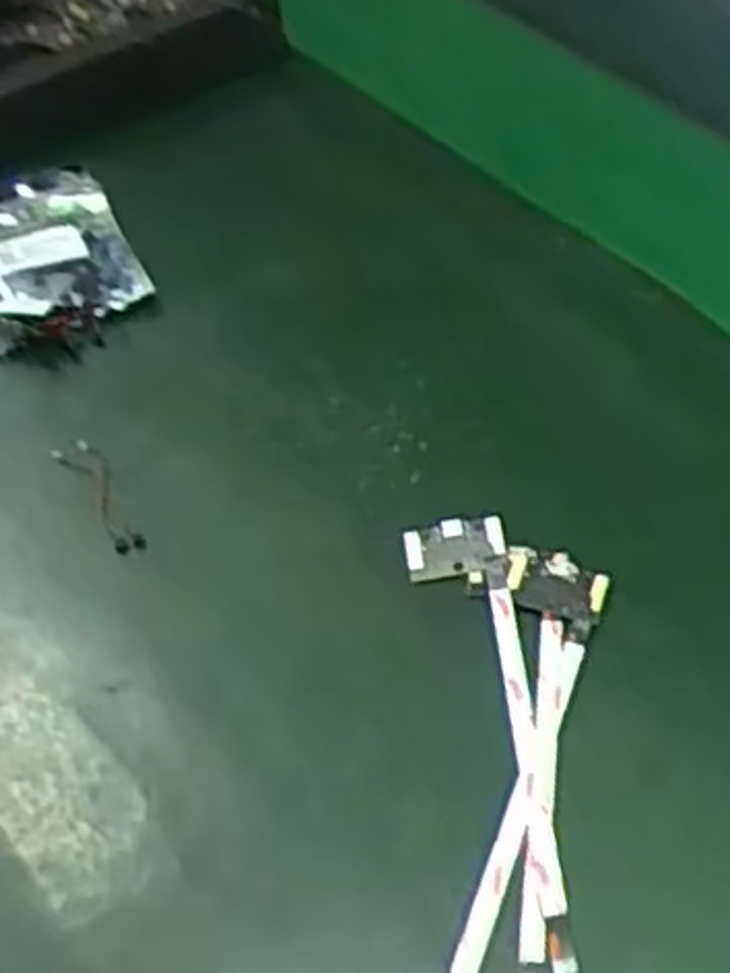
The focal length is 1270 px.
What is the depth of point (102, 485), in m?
0.472
